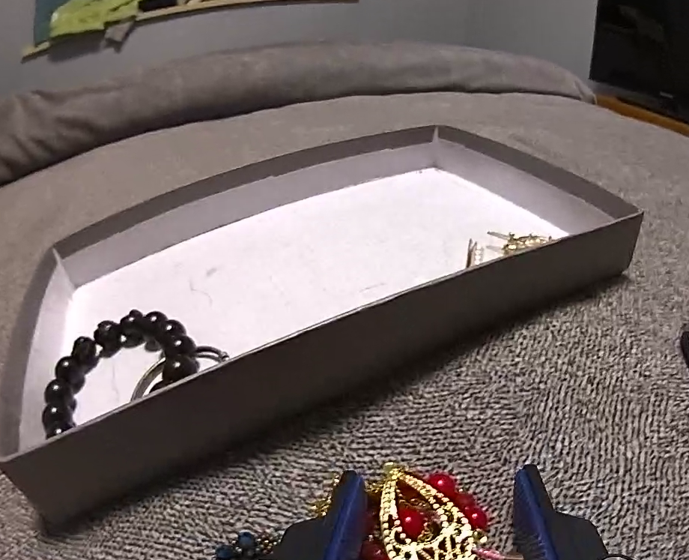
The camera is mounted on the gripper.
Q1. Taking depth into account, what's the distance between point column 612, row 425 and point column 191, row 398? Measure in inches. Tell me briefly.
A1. Somewhere around 5 inches.

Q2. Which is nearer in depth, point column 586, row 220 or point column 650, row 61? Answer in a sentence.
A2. Point column 586, row 220 is closer to the camera.

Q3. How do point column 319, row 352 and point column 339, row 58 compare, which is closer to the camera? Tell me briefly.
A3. Point column 319, row 352.

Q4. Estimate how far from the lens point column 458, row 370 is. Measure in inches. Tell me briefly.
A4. Maybe 6 inches.

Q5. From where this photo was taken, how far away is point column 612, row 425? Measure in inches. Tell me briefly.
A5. 5 inches from the camera.

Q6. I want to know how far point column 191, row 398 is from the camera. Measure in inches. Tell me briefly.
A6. About 5 inches from the camera.

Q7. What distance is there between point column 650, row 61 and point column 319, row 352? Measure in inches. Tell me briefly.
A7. approx 67 inches

